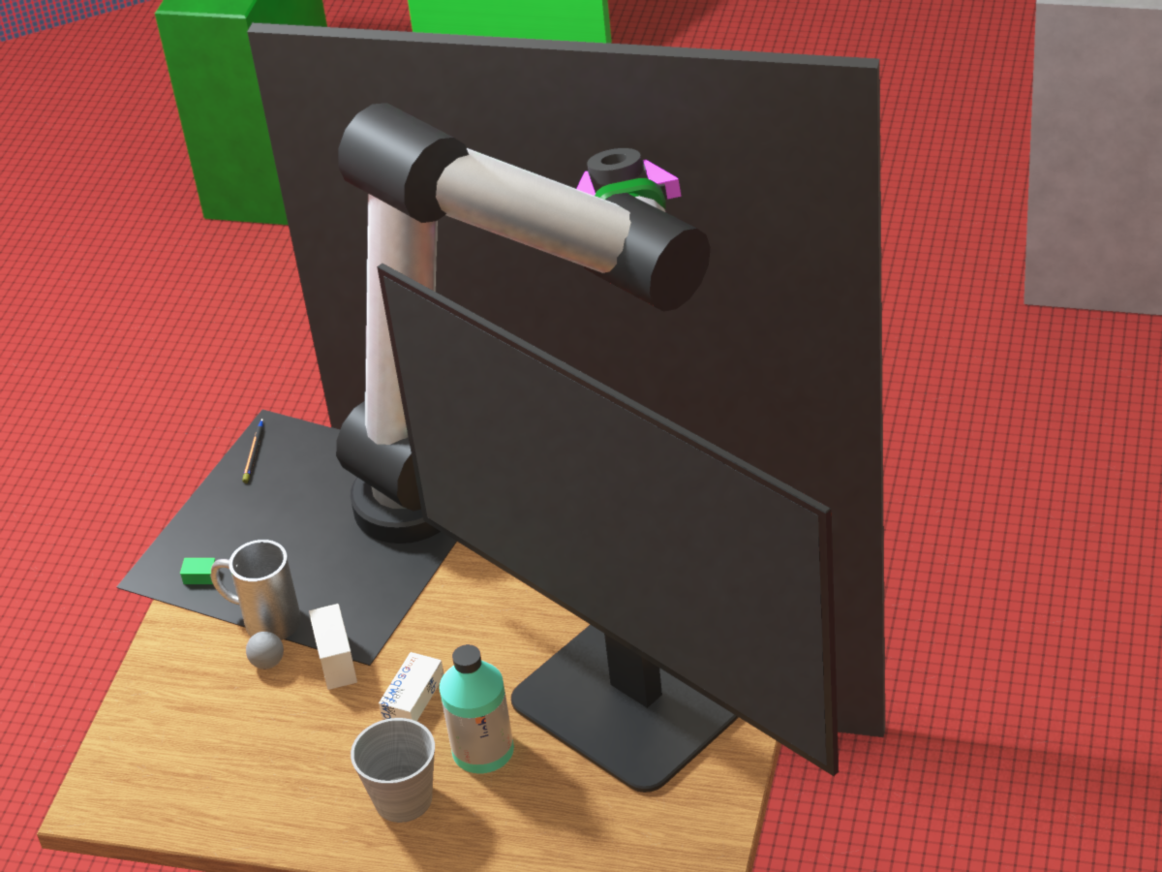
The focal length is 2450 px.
**Of the monitor at (621, 547) and the block at (197, 571), which lies nearer to the camera?**
The monitor.

**whether the mug at (261, 588) is farther from the viewer than point (791, 756)**
No.

**please estimate depth for point (568, 647)**
Approximately 2.76m.

**What is the distance between the camera and the box at (412, 688)?**
Approximately 2.72m.

**Tell me the distance from the camera to point (766, 691).**
Approximately 2.47m.

**Depth estimate for point (1126, 200), please.**
Approximately 4.16m.

